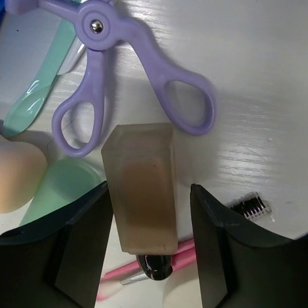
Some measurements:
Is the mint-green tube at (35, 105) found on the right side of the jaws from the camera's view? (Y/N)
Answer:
N
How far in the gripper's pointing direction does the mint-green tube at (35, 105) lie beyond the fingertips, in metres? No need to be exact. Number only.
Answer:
0.03
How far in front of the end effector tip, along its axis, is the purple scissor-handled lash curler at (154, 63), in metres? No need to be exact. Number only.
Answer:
0.03
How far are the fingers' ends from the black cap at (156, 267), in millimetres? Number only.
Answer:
49
